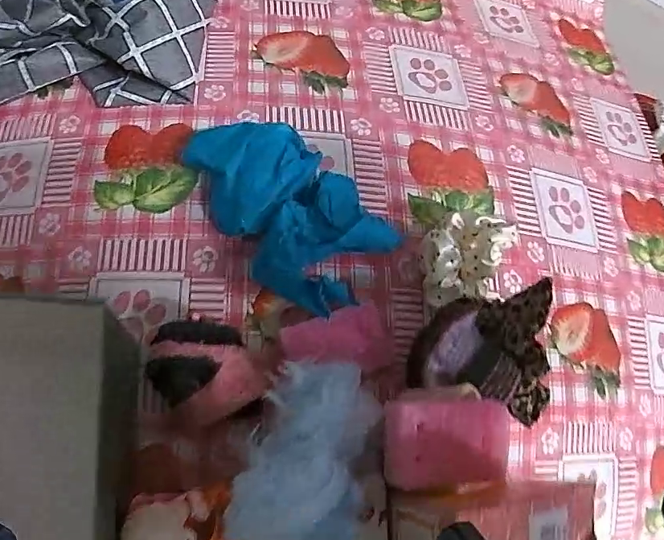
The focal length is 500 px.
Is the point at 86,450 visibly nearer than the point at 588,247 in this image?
Yes

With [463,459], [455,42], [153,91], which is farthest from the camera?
[455,42]

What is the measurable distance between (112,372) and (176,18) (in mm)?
297

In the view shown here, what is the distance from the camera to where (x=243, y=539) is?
0.19 m

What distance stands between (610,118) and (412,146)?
286 millimetres

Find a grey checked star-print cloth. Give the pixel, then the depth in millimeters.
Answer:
[44,23], 330 millimeters

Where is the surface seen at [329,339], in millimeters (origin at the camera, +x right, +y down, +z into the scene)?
(-1, 44, 318)

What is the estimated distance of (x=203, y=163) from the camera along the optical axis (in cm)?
33.2

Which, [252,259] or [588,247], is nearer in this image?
[252,259]

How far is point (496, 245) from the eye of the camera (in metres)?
0.34

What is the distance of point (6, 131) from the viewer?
35.7 centimetres

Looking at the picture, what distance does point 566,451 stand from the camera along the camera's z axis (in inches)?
13.97

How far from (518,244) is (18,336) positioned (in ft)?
1.24

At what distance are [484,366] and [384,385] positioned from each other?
0.07 metres

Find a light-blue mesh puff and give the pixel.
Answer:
(305, 472)

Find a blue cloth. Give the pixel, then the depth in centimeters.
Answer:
[284, 208], 32.5 centimeters

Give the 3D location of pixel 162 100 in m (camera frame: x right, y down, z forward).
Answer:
(-0.132, -0.148, 0.384)

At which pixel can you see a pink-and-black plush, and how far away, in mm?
[201,365], 274 mm

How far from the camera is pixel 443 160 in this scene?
419 millimetres

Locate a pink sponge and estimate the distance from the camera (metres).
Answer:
(444, 442), 0.240 metres

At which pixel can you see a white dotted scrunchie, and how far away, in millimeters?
(465, 248), 349 millimeters

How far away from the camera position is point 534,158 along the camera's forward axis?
17.59 inches

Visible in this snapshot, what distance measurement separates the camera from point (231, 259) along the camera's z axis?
35.1 cm
